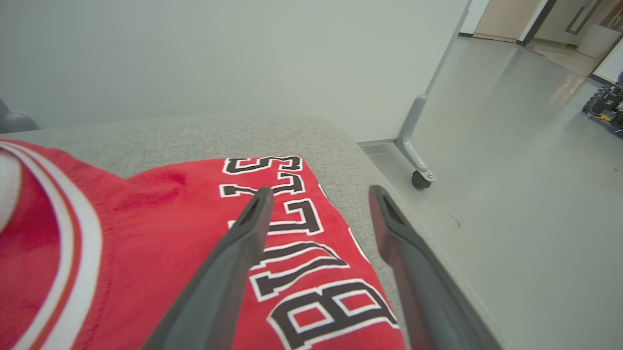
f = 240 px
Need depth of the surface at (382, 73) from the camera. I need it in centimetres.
About 65.6 cm
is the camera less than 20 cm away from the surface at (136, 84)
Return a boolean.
False
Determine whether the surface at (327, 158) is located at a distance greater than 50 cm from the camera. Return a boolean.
False
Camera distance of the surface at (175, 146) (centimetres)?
About 22.7 cm
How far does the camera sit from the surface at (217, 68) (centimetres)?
About 49.1 cm
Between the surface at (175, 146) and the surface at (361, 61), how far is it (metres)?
About 0.528 m
